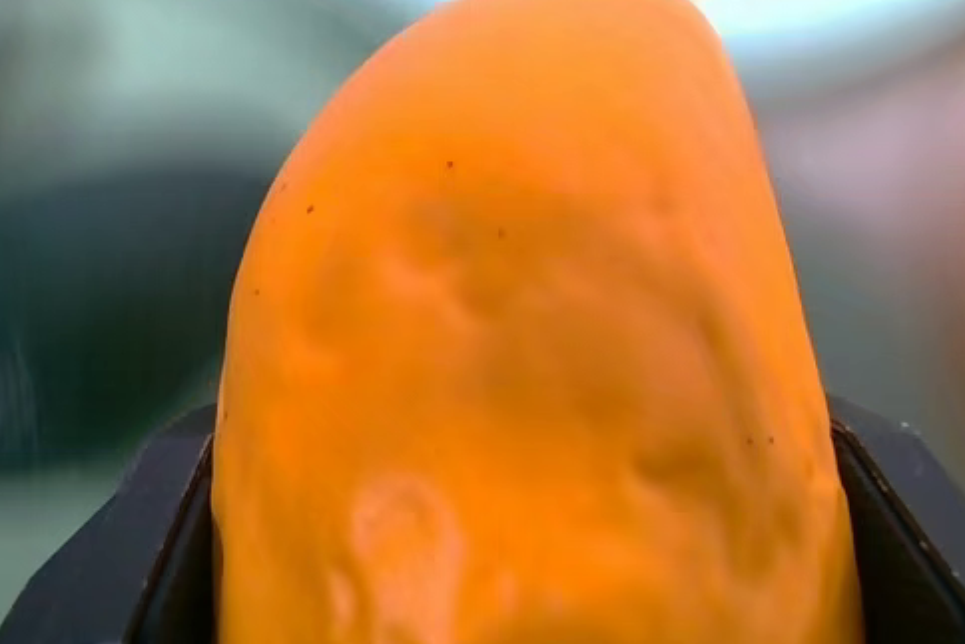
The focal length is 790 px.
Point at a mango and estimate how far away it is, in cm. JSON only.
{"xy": [535, 431], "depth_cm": 5.8}
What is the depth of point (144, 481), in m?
0.069
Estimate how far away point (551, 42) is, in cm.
6.8
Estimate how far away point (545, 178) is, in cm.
6.1
